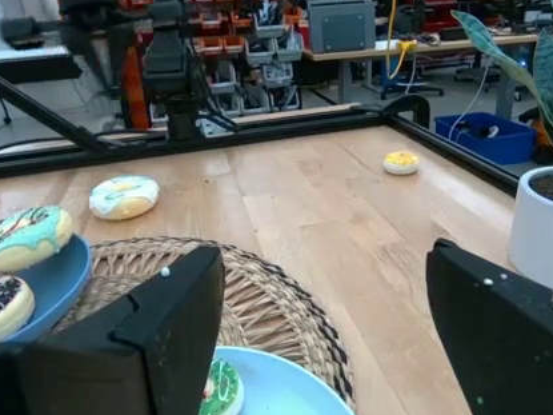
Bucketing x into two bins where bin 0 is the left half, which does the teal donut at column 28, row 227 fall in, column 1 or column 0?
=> column 0
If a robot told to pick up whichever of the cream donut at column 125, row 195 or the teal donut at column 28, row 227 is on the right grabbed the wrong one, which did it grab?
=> the teal donut
